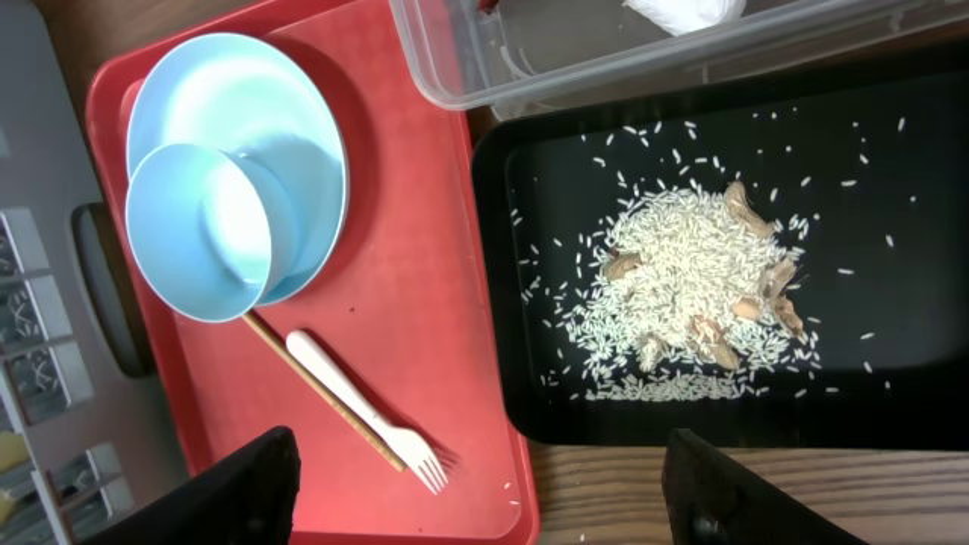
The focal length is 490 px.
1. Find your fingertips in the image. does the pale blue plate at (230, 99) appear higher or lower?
Higher
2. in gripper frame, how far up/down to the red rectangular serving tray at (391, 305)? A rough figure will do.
9 cm down
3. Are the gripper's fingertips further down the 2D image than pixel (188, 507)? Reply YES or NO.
NO
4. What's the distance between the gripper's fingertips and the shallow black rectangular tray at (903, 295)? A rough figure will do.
27 cm
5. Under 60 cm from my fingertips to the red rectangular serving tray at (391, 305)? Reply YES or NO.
YES
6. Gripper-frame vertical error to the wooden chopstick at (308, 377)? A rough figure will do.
15 cm down
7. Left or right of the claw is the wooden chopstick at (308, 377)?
Left
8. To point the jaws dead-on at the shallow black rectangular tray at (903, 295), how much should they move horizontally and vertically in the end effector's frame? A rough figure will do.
22 cm right; 5 cm down
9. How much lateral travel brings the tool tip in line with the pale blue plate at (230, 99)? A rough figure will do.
18 cm left
